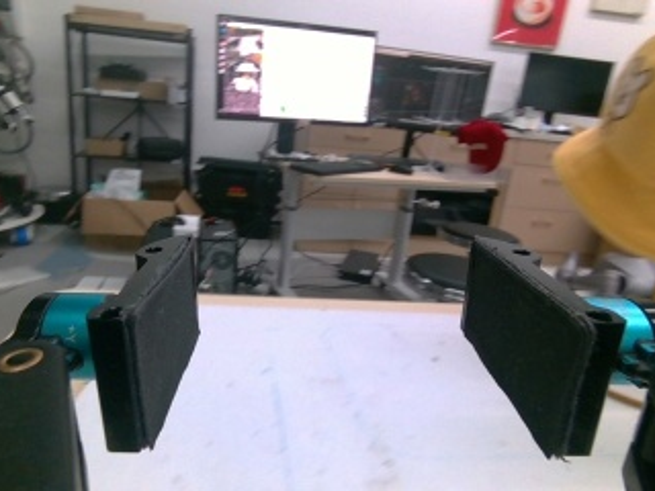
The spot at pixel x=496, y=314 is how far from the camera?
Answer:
0.3 ft.
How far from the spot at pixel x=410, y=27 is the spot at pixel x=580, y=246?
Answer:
6.1 ft.
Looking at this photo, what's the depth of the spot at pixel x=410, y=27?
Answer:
10.1 ft.
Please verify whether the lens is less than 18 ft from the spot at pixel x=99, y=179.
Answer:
Yes.
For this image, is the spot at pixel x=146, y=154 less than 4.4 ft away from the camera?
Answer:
No.
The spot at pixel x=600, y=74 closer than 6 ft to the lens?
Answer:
No.
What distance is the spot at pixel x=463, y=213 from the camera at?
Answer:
9.5 ft.
